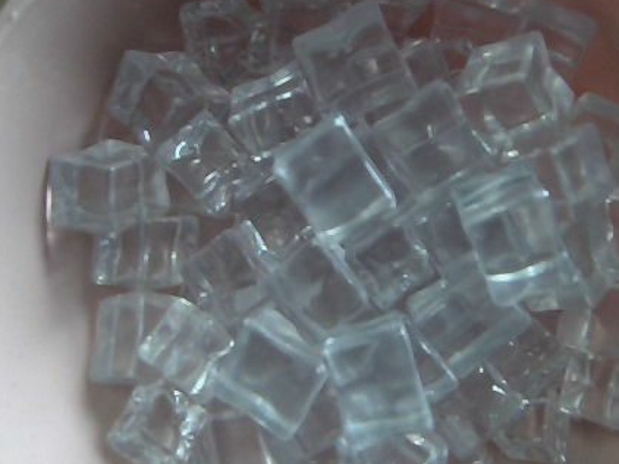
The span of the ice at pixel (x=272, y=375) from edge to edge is 1.0 inches.
